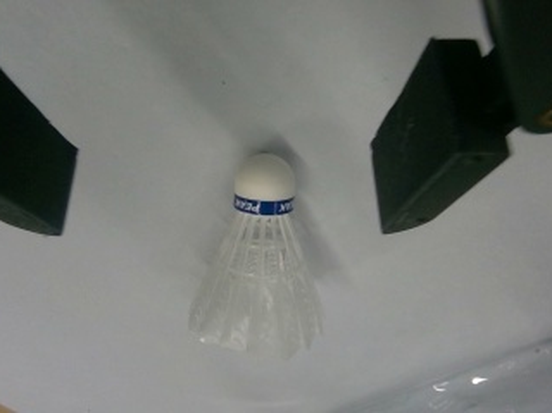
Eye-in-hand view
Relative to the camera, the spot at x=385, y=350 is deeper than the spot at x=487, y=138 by 0.17 m.
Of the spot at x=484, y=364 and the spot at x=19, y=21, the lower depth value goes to the spot at x=19, y=21.
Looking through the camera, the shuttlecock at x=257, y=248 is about 0.17 m away.
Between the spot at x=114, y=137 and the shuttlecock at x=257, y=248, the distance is 0.08 m.
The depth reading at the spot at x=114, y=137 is 0.16 m.
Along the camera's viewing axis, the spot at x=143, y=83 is 0.15 m out.
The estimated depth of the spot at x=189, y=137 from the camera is 0.16 m.
